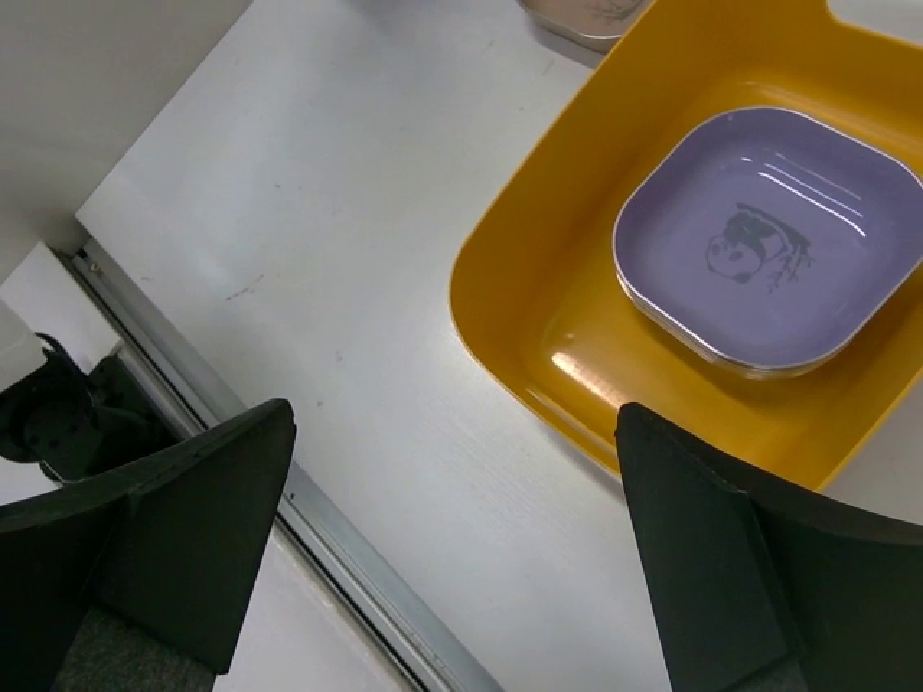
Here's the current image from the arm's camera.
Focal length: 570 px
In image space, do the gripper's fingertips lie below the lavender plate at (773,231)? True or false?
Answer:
true
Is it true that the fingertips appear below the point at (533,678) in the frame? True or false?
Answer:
false
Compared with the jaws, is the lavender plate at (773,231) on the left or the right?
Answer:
right
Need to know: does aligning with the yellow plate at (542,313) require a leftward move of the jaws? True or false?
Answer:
false
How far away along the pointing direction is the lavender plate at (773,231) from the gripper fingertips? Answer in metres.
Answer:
0.192 m
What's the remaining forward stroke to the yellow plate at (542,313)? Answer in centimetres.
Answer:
19.2 cm
